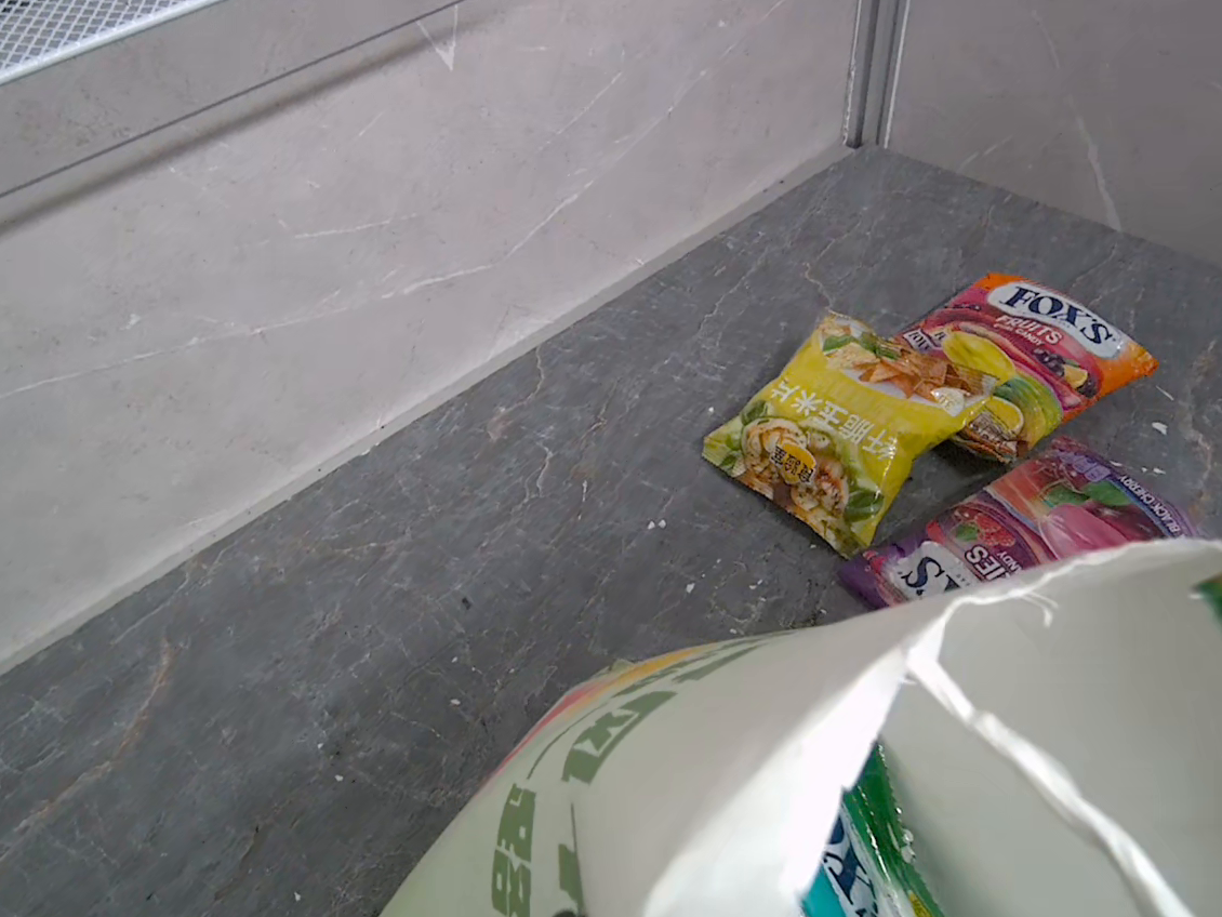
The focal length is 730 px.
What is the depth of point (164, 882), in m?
0.381
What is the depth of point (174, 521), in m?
0.526
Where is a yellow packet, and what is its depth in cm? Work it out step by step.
Location: (862, 404)
Endpoints: (794, 355), (914, 458)
Apparent size = √((914 − 794)² + (458 − 355)²) = 158 px
True size ≈ 10.3 cm
Distance = focal length × true size ÷ apparent size = 730 × 10.3 ÷ 158 = 47.6 cm
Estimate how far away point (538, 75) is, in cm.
53.0
